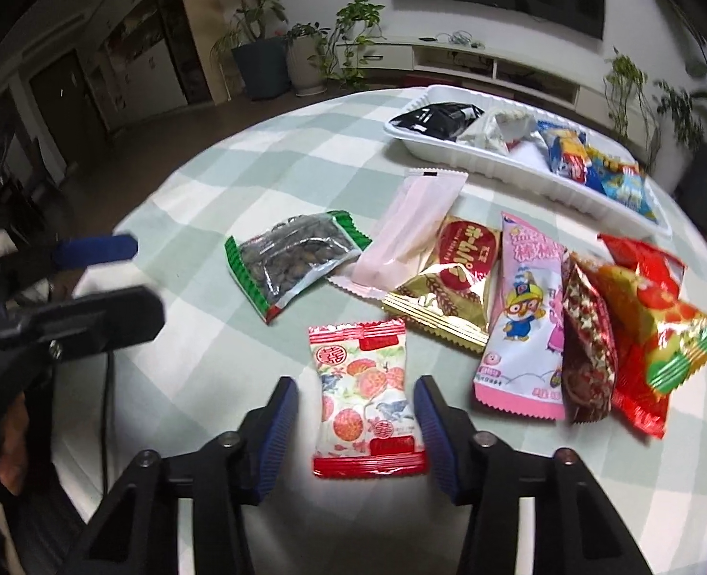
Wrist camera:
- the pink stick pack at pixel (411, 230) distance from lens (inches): 6.3
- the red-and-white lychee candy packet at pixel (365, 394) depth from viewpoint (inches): 4.6
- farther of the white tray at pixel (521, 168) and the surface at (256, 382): white tray at pixel (521, 168)
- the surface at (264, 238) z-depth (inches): 6.5
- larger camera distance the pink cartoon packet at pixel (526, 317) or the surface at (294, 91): surface at (294, 91)
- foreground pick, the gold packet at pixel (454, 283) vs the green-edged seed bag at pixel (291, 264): gold packet
